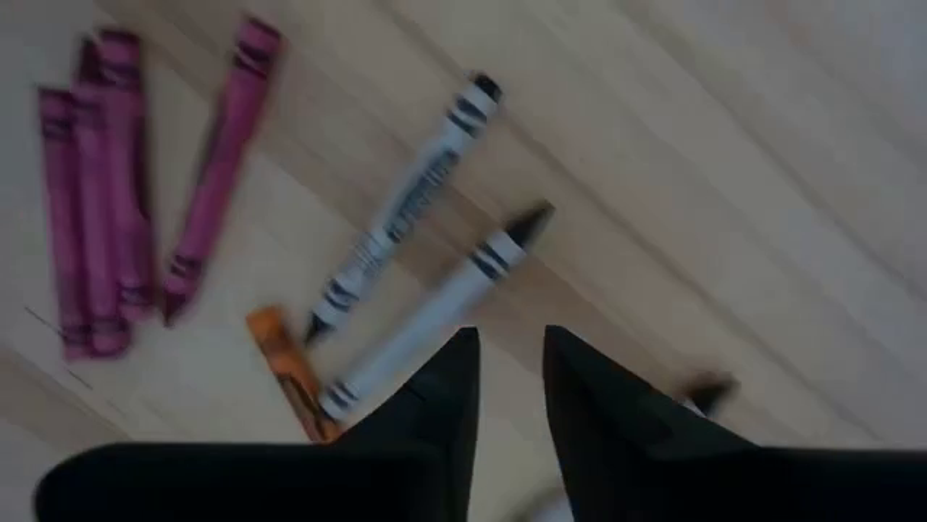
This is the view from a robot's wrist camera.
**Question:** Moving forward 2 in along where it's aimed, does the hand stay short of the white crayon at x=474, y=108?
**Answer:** No.

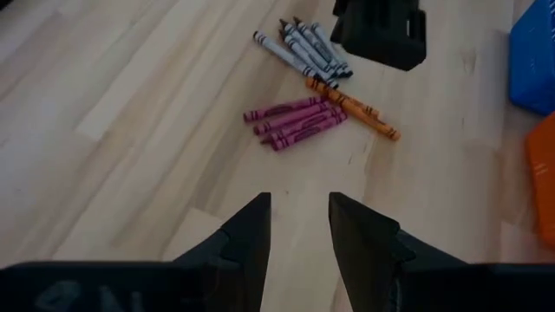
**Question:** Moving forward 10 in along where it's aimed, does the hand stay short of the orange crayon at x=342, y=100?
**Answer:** No.

